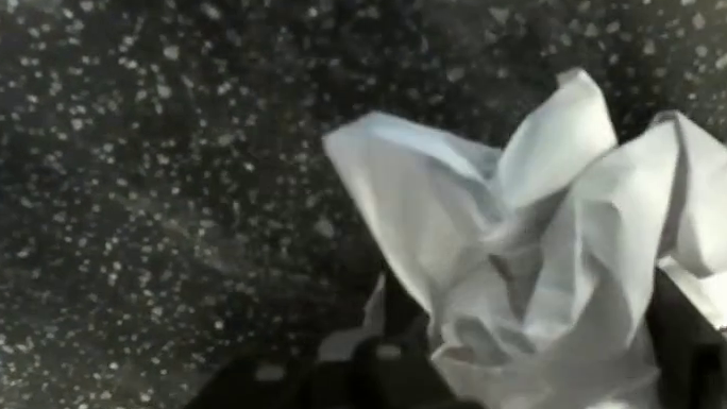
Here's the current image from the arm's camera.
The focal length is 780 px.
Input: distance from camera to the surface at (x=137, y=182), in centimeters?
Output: Depth: 16.8 centimeters.
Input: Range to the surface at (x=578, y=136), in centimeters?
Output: Depth: 14.3 centimeters.
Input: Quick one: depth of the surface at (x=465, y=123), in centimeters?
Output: I'd say 15.7 centimeters.
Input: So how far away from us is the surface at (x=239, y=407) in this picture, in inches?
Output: I'd say 4.3 inches.
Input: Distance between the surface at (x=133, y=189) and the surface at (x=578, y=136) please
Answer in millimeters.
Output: roughly 93 millimeters
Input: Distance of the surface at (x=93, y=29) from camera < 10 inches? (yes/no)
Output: Yes.
